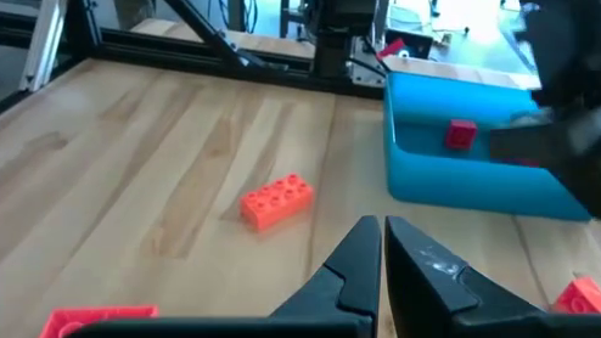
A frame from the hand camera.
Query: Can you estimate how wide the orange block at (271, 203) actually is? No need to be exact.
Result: Something like 35 mm.
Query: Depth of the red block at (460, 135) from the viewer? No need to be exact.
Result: It's roughly 504 mm from the lens.
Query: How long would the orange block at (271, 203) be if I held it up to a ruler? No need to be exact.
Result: I'd put the orange block at (271, 203) at 67 mm.
